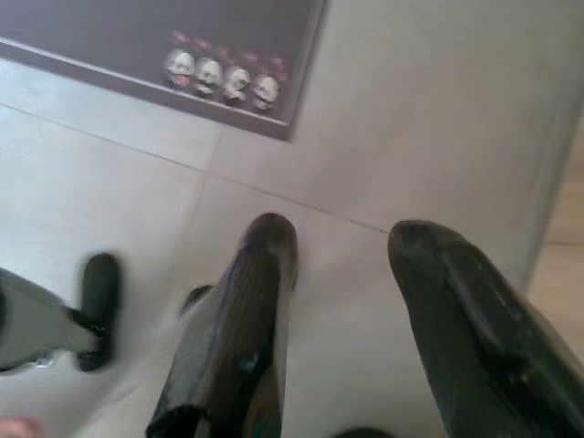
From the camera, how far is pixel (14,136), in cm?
59.2
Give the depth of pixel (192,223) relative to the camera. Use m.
0.612
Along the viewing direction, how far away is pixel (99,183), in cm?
60.2
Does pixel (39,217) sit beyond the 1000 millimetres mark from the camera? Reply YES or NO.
NO.
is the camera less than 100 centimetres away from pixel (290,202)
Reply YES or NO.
YES.
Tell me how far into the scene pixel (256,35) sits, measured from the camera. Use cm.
60.1
